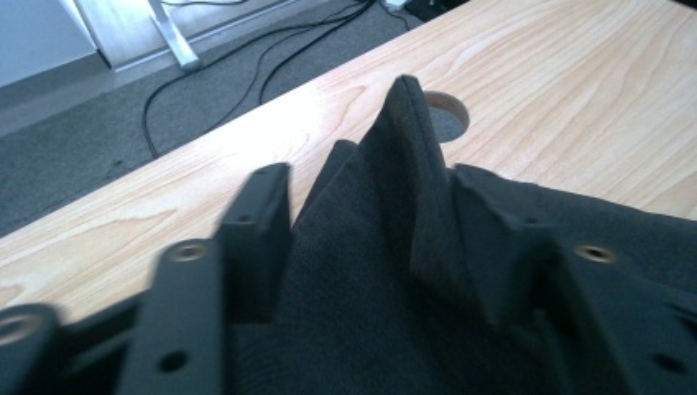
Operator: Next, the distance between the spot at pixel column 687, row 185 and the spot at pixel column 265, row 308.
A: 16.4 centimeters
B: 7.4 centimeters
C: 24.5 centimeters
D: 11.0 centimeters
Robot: C
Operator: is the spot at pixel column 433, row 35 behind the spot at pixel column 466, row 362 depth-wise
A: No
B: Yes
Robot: B
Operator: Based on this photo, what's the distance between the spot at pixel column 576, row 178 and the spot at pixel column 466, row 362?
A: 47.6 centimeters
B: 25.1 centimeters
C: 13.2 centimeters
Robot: C
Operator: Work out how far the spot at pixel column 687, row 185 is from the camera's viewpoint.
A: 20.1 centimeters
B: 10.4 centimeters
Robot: A
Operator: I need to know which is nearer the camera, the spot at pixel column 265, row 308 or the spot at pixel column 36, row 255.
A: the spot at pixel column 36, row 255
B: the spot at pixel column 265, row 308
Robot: B
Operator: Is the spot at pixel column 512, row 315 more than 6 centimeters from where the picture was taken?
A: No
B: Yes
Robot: B
